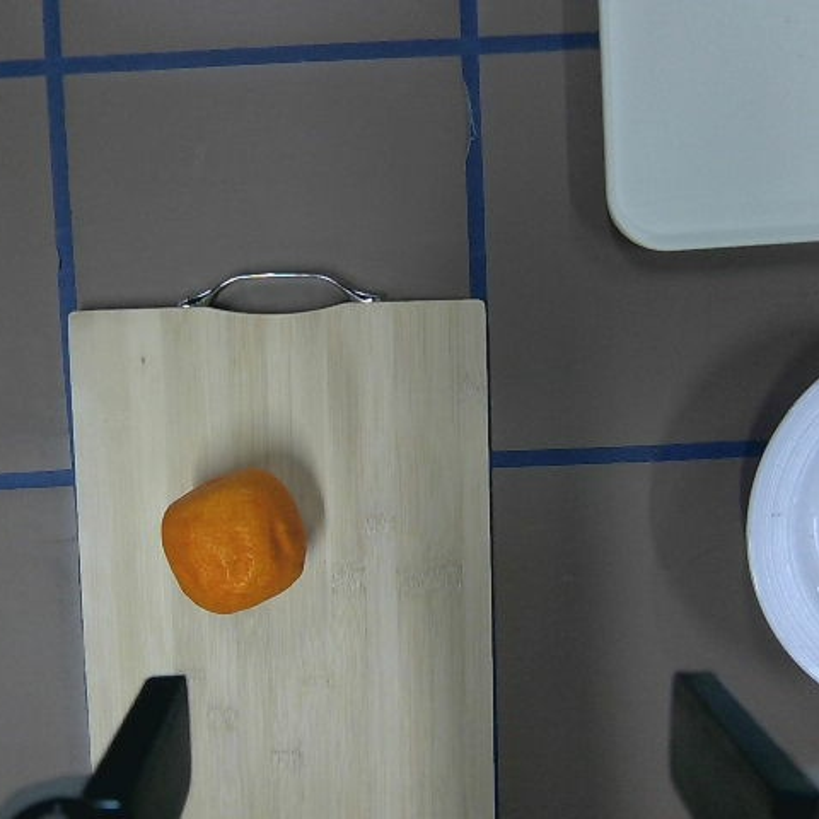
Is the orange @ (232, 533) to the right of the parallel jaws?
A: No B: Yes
A
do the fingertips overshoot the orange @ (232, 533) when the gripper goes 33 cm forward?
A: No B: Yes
B
